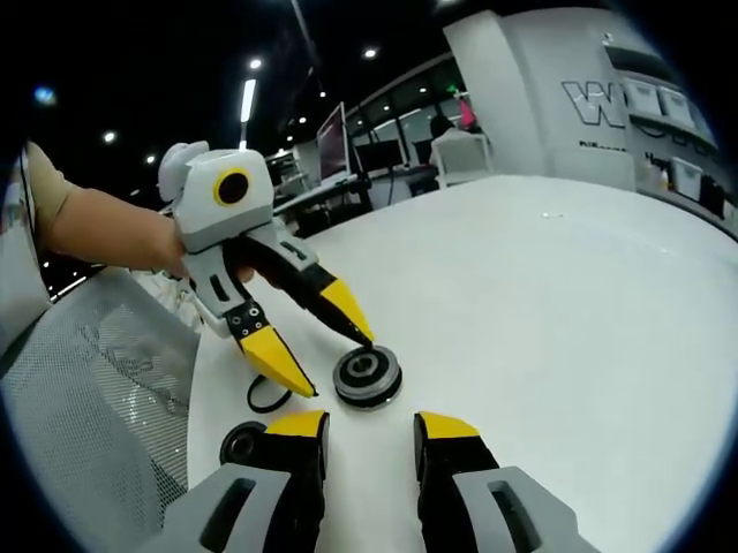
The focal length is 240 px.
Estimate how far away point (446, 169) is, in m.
1.622
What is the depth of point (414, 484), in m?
0.089
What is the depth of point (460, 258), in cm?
28.2
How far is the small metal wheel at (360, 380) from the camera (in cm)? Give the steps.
Actual size ~ 4.0 cm
Edges: (335, 389), (399, 368)
Apparent size = sqrt((399 - 335)**2 + (389 - 368)**2) = 67 px
Distance = focal length * actual size / apparent size = 240 * 4.0 / 67 = 14.3 cm
